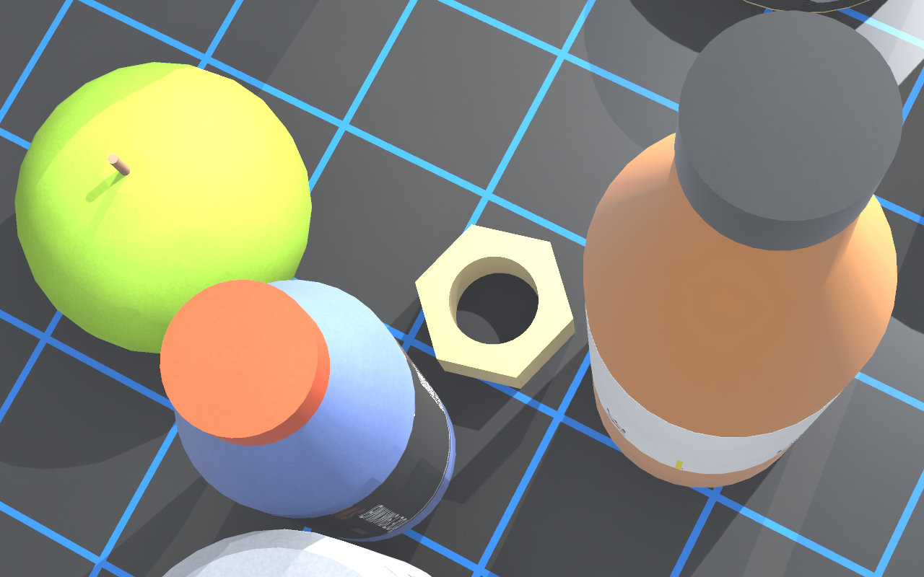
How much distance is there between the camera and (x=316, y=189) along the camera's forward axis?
46.1cm

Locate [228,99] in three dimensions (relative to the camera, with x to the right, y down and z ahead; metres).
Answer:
(-0.060, -0.049, 0.406)

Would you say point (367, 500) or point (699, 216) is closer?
point (699, 216)

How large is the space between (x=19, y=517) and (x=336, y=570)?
0.157 m

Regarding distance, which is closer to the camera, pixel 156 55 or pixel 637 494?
pixel 637 494

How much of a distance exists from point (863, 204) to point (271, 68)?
11.08 inches

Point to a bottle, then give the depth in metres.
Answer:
[306, 408], 0.296 metres

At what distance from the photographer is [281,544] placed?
0.330 meters

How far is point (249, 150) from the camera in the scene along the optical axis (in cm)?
40.1

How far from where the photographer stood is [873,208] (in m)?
0.290

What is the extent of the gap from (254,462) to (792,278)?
12.2 centimetres

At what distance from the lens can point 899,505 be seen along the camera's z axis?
1.398ft

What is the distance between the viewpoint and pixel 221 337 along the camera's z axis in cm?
29.5

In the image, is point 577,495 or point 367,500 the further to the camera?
point 577,495

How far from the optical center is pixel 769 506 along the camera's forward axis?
0.429 meters

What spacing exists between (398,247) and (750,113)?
0.248 metres

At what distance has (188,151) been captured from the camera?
393mm

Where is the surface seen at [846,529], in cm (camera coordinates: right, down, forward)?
(10.4, 6.5, 42.6)
